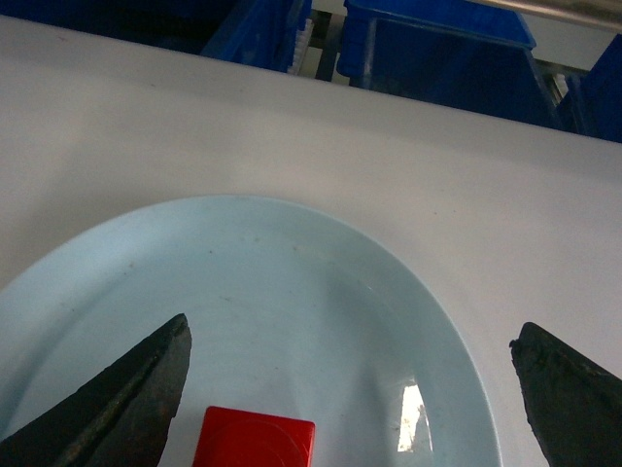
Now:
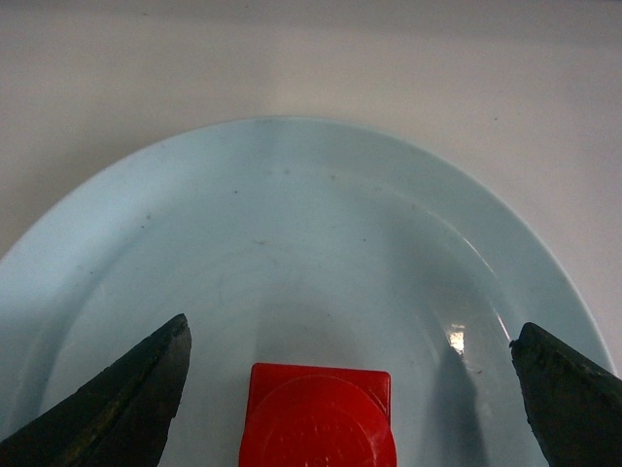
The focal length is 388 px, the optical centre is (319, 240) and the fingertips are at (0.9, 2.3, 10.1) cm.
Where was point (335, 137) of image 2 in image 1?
[302, 218]
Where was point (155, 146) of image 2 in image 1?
[147, 208]
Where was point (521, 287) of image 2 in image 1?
[437, 361]
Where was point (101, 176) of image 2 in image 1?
[98, 228]
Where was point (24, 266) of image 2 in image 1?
[15, 299]
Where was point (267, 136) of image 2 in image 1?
[243, 210]
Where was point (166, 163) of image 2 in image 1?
[154, 223]
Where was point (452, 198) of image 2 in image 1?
[390, 280]
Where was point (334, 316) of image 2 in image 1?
[281, 369]
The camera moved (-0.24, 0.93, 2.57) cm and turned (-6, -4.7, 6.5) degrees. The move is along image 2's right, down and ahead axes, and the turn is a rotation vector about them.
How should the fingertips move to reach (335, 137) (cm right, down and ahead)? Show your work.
Match in image 1: (302, 218)
Lens distortion: small
Without the rotation = (302, 218) rotated by (6, 4.7, -6.5) degrees = (329, 177)
Shift in y = 177 - 137 = 40 px
Pixels from centre = 177 - 240 = -63 px
Depth = (focal length * move down - pixels from centre * move ahead) / shift = (388 * 0.93 - (-63) * 2.57) / 40 = (360.84 - (-161.91)) / 40 = 522.75 / 40 = 13.1 cm
Right of the camera = (x - centre x) * depth / focal length = (335 - 319) * 13.1 / 388 = 0.5 cm
Down from the camera = (y - centre y) * depth / focal length = (137 - 240) * 13.1 / 388 = -3.5 cm
Offset = (right, down, depth) - fingertips = (0.5, -3.5, 13.1) - (0.9, 2.3, 10.1) = (-0.4, -5.8, 3.0) cm
Between the fingers? no
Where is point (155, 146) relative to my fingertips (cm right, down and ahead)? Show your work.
Match in image 1: (147, 208)
Lens distortion: small
Without the rotation = (147, 208) rotated by (6, 4.7, -6.5) degrees = (177, 186)
Shift in y = 186 - 146 = 40 px
Pixels from centre = 186 - 240 = -54 px
Depth = (focal length * move down - pixels from centre * move ahead) / shift = (388 * 0.93 - (-54) * 2.57) / 40 = (360.84 - (-138.78)) / 40 = 499.62 / 40 = 12.5 cm
Right of the camera = (x - centre x) * depth / focal length = (155 - 319) * 12.5 / 388 = -5.3 cm
Down from the camera = (y - centre y) * depth / focal length = (146 - 240) * 12.5 / 388 = -3.0 cm
Offset = (right, down, depth) - fingertips = (-5.3, -3.0, 12.5) - (0.9, 2.3, 10.1) = (-6.2, -5.3, 2.4) cm
Between the fingers? no
